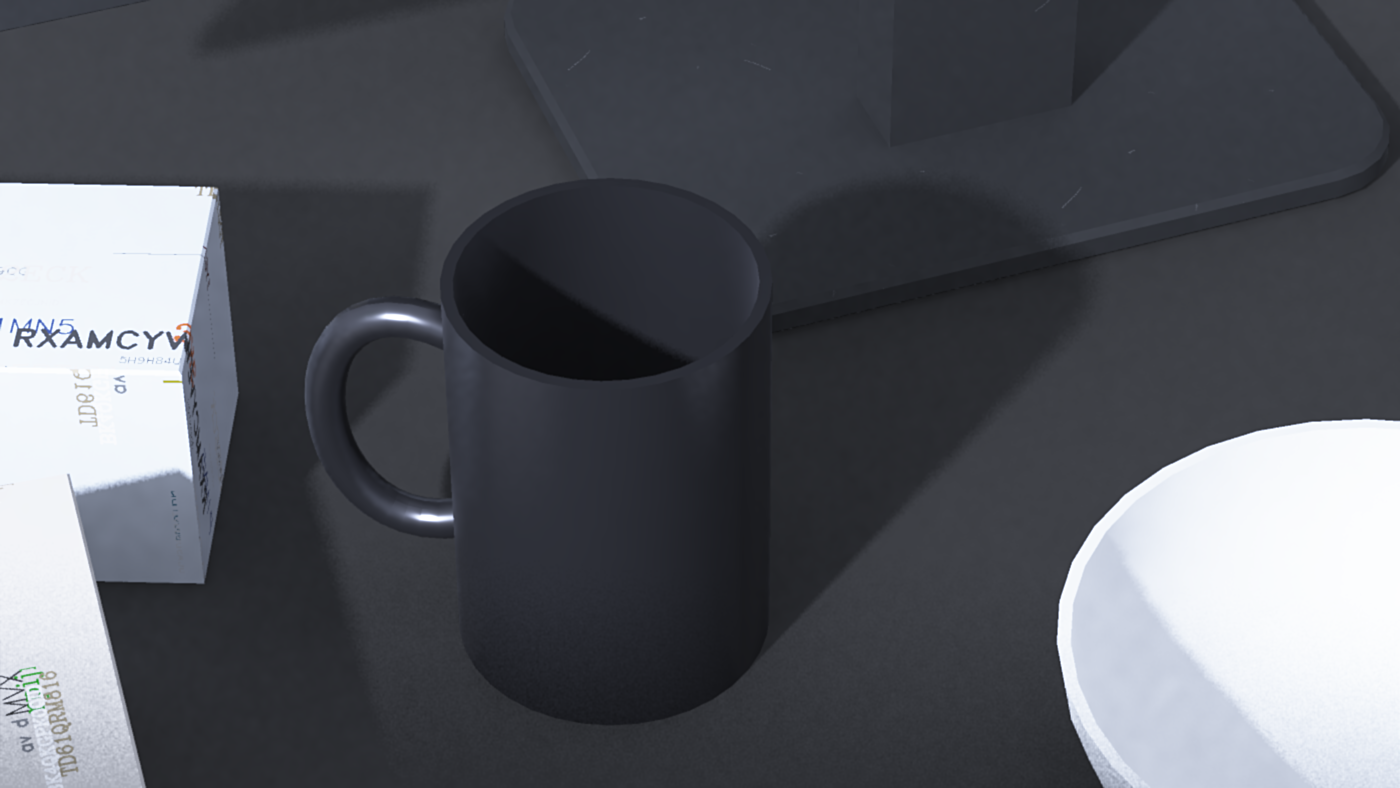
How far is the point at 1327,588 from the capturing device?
104.8cm

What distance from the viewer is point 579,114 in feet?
3.960

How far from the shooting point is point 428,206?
3.911 ft

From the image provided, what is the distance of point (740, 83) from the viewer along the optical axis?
1.218 meters

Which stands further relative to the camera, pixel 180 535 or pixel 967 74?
pixel 967 74

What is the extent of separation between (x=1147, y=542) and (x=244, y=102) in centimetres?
33.4

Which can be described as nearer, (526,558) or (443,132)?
(526,558)

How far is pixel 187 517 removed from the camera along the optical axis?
41.81 inches

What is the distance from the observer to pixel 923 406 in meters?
1.128

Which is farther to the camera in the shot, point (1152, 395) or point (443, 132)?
point (443, 132)

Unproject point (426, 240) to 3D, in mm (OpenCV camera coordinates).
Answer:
(-75, -42, 1181)

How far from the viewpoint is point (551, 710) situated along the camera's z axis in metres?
1.040

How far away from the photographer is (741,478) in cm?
100.9

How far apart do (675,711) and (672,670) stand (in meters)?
0.014

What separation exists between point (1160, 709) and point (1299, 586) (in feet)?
0.172

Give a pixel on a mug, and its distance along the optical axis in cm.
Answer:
(585, 475), 98.7 cm

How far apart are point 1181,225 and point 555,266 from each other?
0.217 m

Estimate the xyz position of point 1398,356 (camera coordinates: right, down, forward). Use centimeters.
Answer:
(18.6, -1.0, 114.2)
